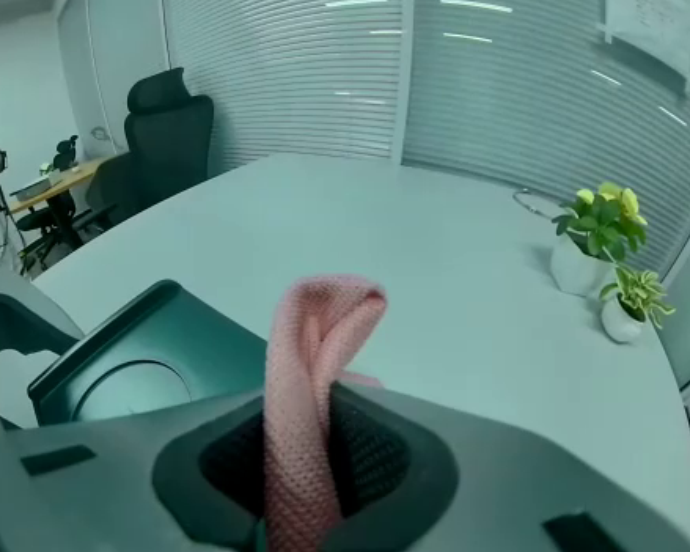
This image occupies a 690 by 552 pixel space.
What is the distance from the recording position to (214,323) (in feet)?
0.469

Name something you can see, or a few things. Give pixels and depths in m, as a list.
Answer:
- box (135, 360): 0.111 m
- cloth (321, 367): 0.095 m
- black office chair (167, 126): 0.726 m

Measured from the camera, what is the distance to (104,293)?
0.223 meters

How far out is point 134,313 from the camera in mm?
131

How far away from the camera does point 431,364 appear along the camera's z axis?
20.0 cm

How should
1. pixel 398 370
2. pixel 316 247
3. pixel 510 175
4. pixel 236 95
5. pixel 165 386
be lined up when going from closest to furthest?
pixel 165 386
pixel 398 370
pixel 316 247
pixel 510 175
pixel 236 95

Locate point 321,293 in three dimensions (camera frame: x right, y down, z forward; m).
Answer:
(-0.010, 0.008, 0.101)

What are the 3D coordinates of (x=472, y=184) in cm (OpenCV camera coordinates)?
(34.2, -23.5, 57.4)

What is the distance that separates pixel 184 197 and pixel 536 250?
72.1cm

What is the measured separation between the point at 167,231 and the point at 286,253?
23.9cm

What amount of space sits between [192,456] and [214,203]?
49.0 cm

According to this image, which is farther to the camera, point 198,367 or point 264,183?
point 264,183

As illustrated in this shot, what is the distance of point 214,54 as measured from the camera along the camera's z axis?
2.020 feet

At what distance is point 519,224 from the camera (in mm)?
423

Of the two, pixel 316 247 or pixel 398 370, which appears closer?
pixel 398 370

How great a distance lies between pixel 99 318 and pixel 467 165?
868 millimetres

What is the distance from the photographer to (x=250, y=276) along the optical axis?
26.9cm

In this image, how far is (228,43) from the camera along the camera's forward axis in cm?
57.7
